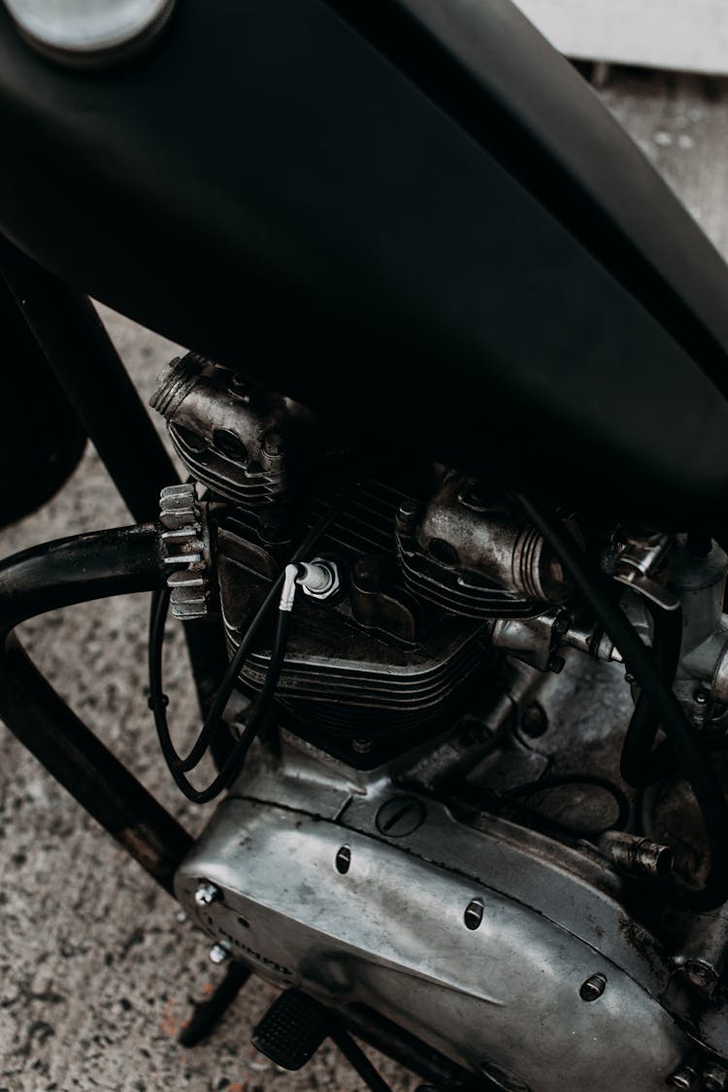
Check whether the width of the rubber foot pedal is under 3 in. Reply YES or NO.

YES.

how long is the chrome finned clamp located at (185, 550) actually, not in the image
In inches, please. A rough figure will do. Digits only.

3

Range to the chrome finned clamp located at (185, 550), in inches? A rough figure will do. Digits only.

35

Give me the range from the camera to the rubber foot pedal. In inches, please. A rough figure will do. Digits only.

39

